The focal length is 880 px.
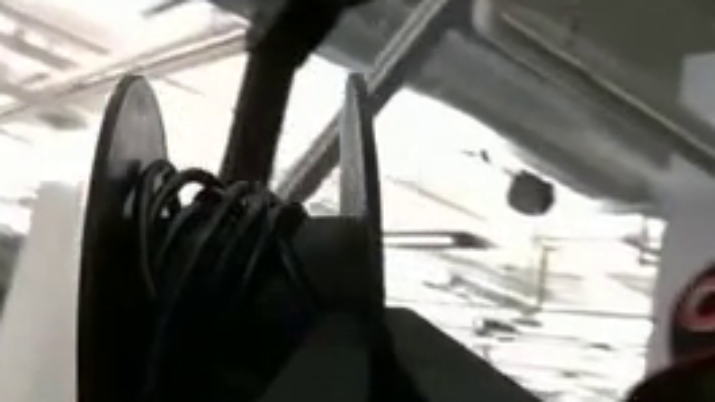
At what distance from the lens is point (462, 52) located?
11.120 ft

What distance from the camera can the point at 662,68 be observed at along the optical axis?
3614 mm

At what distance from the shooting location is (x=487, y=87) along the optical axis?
354.0cm

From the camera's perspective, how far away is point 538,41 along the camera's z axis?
2810 mm
